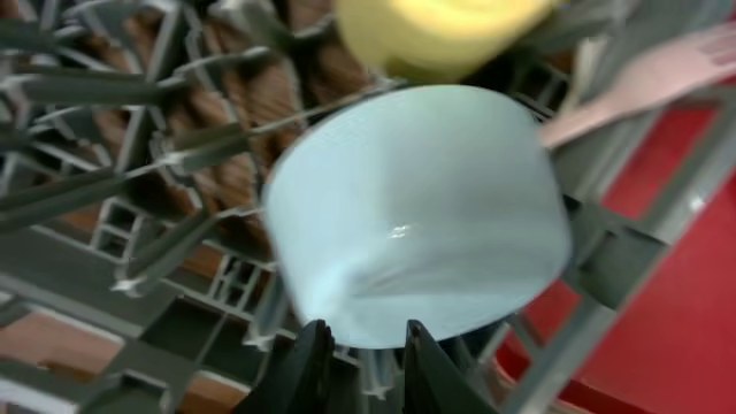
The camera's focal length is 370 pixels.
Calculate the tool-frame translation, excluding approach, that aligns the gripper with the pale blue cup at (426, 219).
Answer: 1.7 centimetres to the right, 2.2 centimetres up.
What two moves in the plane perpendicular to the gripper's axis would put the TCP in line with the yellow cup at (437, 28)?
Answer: 1.9 centimetres to the right, 7.2 centimetres up.
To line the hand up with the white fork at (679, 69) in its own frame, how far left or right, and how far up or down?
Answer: 11.7 centimetres to the right, 5.8 centimetres up.
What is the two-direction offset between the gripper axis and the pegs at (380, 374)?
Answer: 0.5 centimetres to the right, 5.5 centimetres down.
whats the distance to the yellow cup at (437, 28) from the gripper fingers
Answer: 8.3 centimetres.
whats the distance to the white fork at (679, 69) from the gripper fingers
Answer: 15.1 centimetres.
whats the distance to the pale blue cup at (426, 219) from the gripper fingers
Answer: 3.8 centimetres.
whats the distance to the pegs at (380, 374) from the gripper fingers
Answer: 6.5 centimetres.
